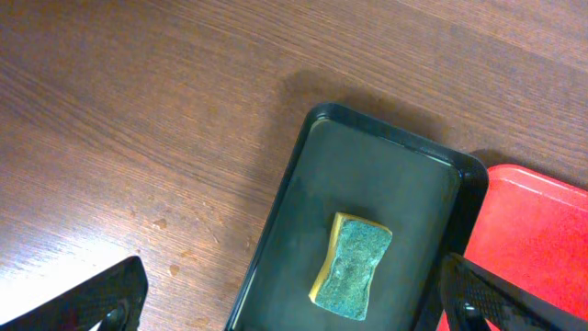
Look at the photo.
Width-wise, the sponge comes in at 4.8 cm.
